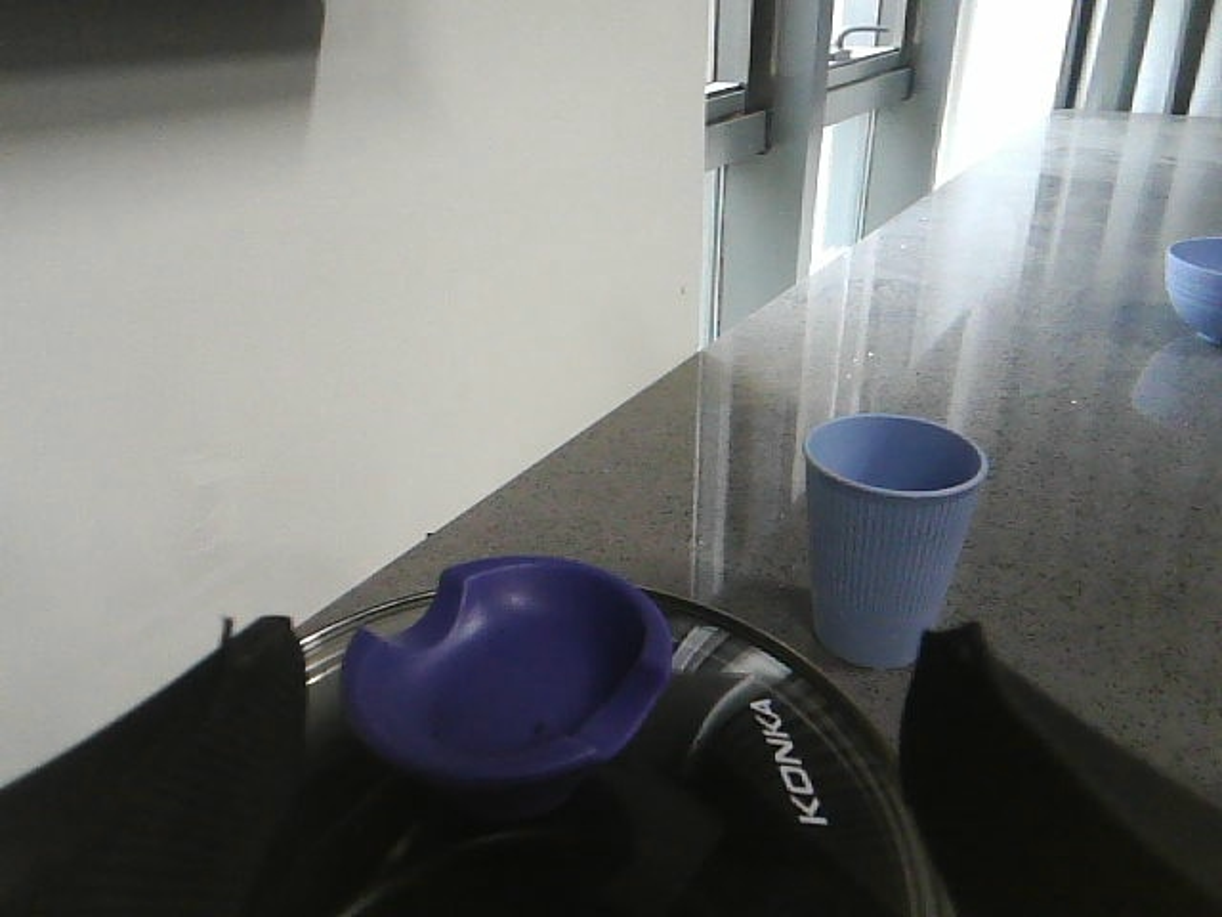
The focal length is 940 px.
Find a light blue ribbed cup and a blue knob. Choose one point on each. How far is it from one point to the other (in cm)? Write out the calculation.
Light blue ribbed cup: pixel (888, 535), depth ~ 42.7 cm
Blue knob: pixel (506, 671), depth ~ 18.3 cm
Gap across the image ~ 14.6 cm
Depth gap = 42.7 - 18.3 = 24.4 cm
Distance = sqrt(gap across the image**2 + depth gap**2) = sqrt(14.6**2 + 24.4**2) = 28.4 cm
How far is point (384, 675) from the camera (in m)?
0.18
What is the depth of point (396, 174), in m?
0.49
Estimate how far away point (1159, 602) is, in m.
0.51
